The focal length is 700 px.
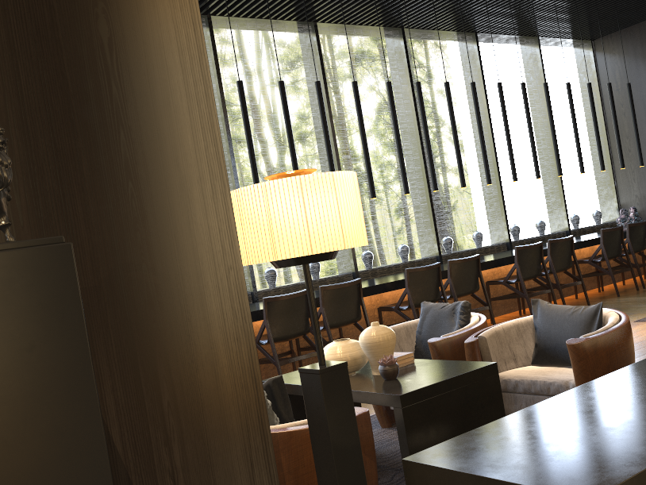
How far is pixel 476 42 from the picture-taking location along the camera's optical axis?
417 inches

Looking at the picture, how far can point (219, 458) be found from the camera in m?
1.64

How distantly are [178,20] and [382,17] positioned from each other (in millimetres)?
7811

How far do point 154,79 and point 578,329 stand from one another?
257cm

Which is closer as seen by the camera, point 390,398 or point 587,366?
point 390,398

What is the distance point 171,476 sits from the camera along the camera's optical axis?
1563 millimetres

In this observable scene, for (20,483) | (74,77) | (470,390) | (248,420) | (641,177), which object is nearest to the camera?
(20,483)

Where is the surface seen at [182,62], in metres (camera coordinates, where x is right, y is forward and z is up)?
(-0.34, 1.70, 0.43)

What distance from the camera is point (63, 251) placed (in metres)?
1.19

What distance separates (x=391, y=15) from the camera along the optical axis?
9.08 meters

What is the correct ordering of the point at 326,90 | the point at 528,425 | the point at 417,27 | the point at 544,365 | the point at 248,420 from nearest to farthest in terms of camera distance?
1. the point at 248,420
2. the point at 528,425
3. the point at 544,365
4. the point at 326,90
5. the point at 417,27

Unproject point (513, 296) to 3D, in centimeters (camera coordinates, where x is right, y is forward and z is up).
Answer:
(209, 780, -60)

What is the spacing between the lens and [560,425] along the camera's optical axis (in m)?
1.99

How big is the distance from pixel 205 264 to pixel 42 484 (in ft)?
2.19

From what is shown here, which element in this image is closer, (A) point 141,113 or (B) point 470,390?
(A) point 141,113

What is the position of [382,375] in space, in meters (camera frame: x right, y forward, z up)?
(0.26, 3.01, -0.57)

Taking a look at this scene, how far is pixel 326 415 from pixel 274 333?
151 inches

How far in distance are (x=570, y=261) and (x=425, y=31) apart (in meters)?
3.95

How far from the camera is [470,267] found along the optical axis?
7.10 meters

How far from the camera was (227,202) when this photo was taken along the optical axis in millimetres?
1726

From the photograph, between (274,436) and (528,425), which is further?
(274,436)

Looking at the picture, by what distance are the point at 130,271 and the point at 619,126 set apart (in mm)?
12157

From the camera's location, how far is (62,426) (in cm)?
116
